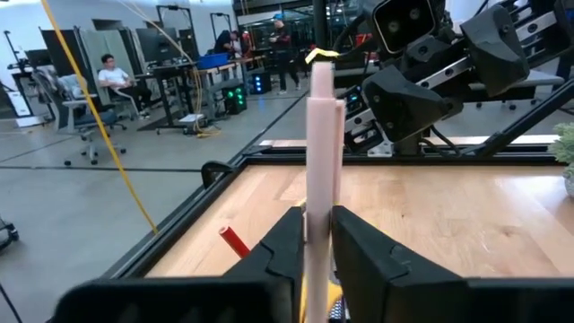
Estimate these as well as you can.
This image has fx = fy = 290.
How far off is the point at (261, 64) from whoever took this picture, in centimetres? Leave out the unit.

513

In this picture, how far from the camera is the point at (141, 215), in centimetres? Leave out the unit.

217

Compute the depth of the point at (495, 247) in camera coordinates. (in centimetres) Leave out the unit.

36

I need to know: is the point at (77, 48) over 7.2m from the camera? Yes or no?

No

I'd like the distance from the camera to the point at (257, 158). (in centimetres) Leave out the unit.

69

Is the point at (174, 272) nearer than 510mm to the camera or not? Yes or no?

Yes

